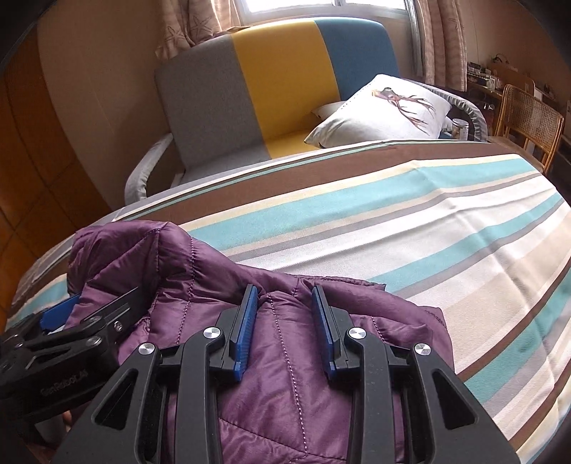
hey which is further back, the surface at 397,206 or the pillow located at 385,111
pillow located at 385,111
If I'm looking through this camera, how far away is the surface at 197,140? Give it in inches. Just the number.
30.8
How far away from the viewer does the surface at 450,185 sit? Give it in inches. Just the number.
7.3
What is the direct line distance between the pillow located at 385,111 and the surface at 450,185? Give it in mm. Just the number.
394
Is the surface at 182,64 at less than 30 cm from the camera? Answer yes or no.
no
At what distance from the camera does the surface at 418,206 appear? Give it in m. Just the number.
0.177
